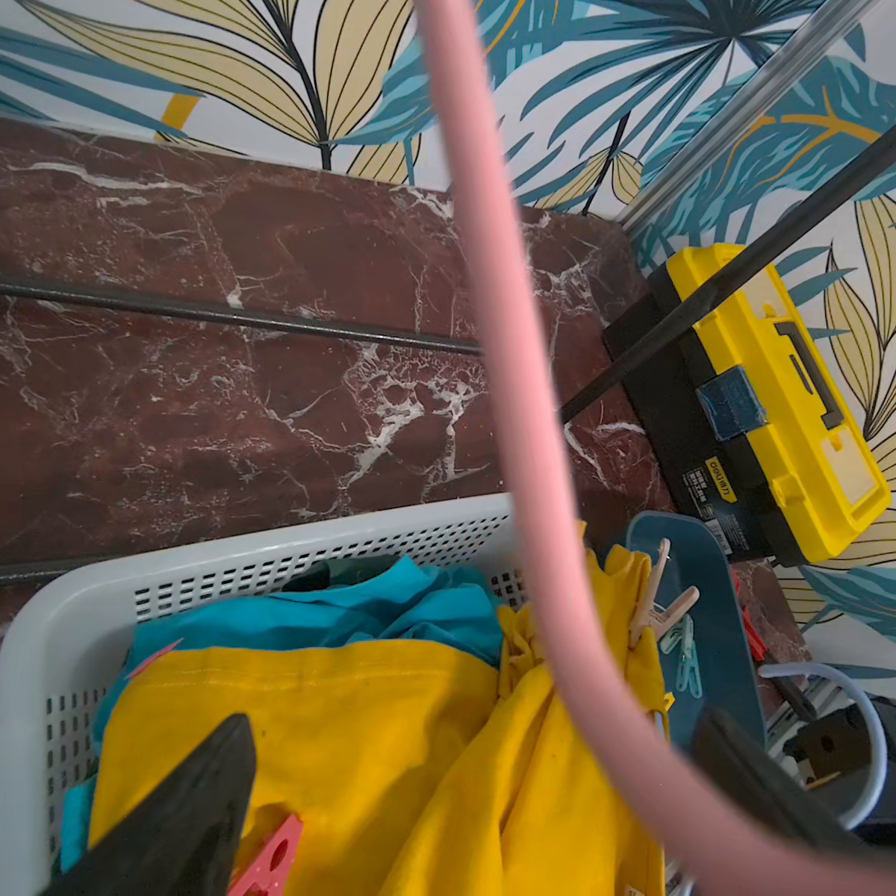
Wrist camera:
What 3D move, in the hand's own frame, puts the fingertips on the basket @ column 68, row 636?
Left by 195 mm / down by 97 mm / forward by 115 mm
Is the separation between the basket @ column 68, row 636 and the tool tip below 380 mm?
Yes
